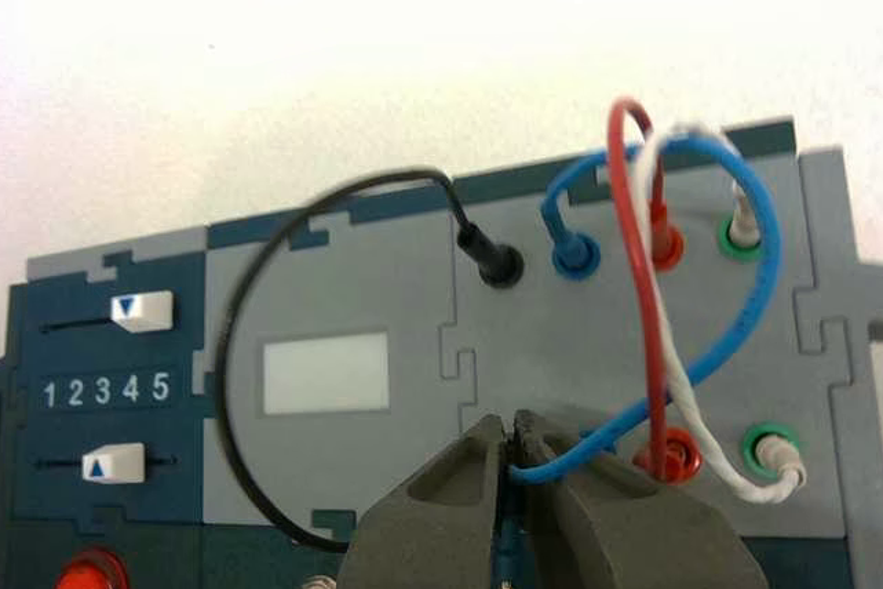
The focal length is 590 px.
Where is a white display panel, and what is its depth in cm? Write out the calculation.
Location: (325, 371)
Edge pixels: (323, 338), (326, 411)
Size in the image = √((326 − 323)² + (411 − 338)²) = 73 px
Real size ≈ 2.5 cm
Distance = focal length × real size ÷ size in the image = 590 × 2.5 ÷ 73 = 20.2 cm
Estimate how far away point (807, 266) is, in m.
0.154
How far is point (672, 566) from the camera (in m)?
0.072
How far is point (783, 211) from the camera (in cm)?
15.8
